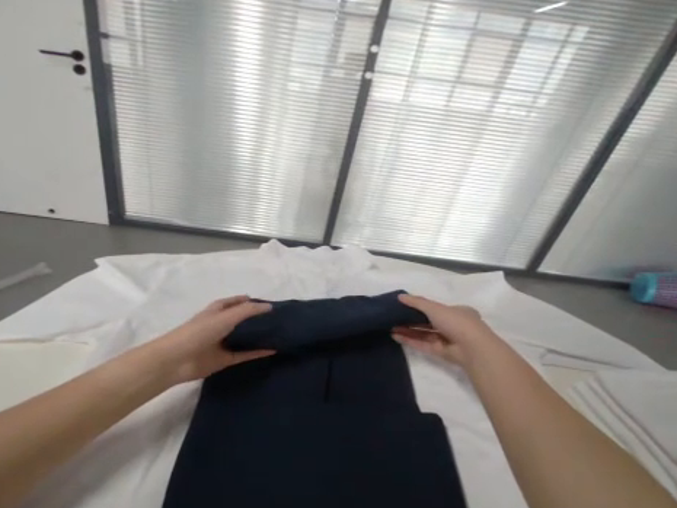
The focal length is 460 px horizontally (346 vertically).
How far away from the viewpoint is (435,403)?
454 millimetres

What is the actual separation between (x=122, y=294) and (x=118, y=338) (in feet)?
0.311

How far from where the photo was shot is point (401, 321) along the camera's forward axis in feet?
1.685

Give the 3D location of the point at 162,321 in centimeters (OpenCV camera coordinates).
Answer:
(-20.5, 10.4, 51.7)

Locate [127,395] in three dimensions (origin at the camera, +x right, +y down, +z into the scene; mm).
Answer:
(-159, 140, 329)

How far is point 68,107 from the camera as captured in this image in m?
1.969

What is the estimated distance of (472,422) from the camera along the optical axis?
0.432m

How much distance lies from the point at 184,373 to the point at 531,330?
465 millimetres

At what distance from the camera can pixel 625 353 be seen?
24.45 inches

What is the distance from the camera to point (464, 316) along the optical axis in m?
0.451

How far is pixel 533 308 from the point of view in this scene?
699mm

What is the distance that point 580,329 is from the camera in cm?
66.5

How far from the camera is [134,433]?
35.7 centimetres

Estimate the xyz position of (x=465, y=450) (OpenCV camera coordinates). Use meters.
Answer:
(0.110, 0.227, 0.397)
